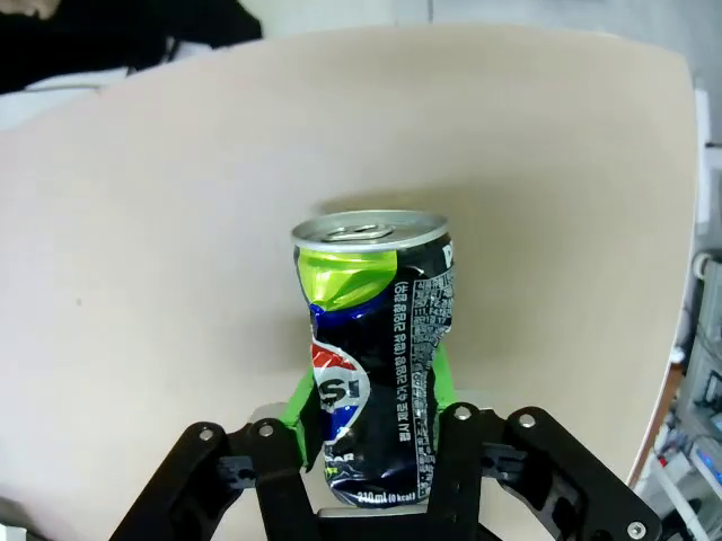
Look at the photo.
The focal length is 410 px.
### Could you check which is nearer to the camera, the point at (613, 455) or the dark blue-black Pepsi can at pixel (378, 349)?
the dark blue-black Pepsi can at pixel (378, 349)

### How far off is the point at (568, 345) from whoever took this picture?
Approximately 14.9 cm.

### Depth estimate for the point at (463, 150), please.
About 13.2 cm.

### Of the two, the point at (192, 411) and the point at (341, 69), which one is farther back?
The point at (192, 411) is further away.

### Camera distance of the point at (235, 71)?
Roughly 13.0 cm.

